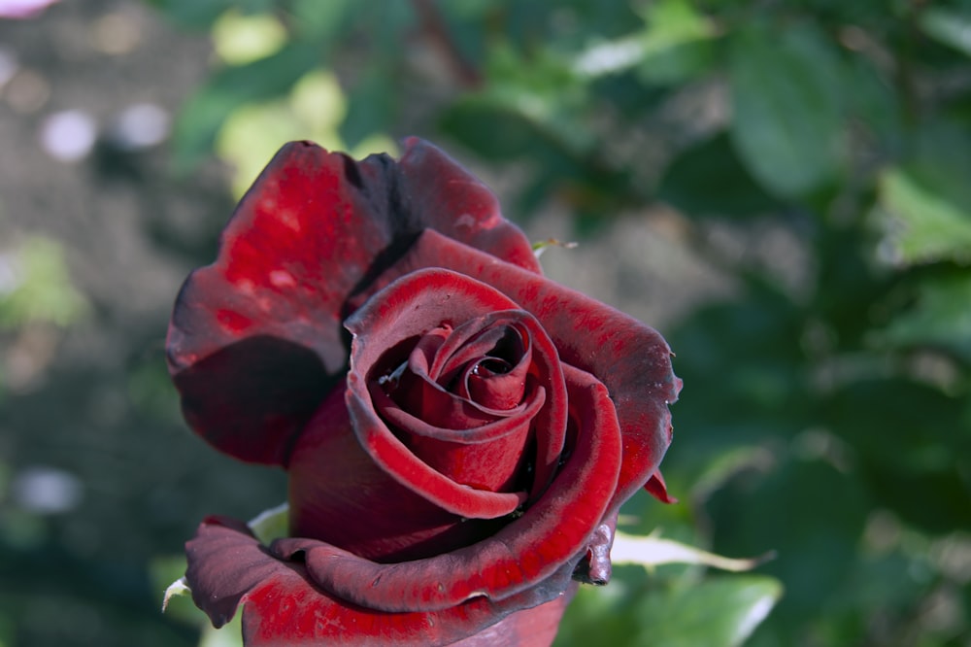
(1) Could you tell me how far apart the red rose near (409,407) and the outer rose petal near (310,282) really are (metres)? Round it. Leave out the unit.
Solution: 0.04
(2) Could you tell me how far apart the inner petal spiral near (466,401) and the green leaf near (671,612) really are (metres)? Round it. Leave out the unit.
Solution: 0.10
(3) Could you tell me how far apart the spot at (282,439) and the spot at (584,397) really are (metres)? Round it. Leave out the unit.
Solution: 0.06
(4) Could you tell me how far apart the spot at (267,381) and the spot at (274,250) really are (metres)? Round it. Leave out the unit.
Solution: 0.02
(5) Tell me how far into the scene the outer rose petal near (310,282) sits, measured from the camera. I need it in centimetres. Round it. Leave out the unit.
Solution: 22
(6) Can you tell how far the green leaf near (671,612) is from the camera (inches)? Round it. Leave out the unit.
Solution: 10
